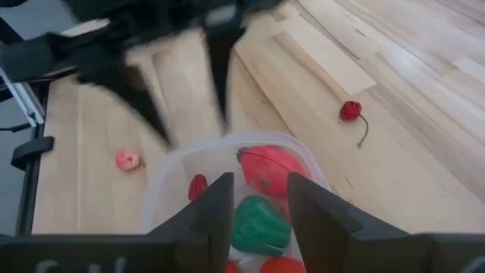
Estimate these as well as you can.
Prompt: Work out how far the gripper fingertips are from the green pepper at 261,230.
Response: Approximately 0.103 meters.

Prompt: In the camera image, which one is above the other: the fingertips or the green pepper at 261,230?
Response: In the camera image, the fingertips are above the green pepper at 261,230.

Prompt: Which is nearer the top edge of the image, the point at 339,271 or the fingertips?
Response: The fingertips are nearer the top of the image than the point at 339,271.

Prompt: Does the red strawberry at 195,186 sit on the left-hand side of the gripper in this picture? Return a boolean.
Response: true

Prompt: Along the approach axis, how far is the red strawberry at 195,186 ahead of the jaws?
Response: The red strawberry at 195,186: 0.126 meters.

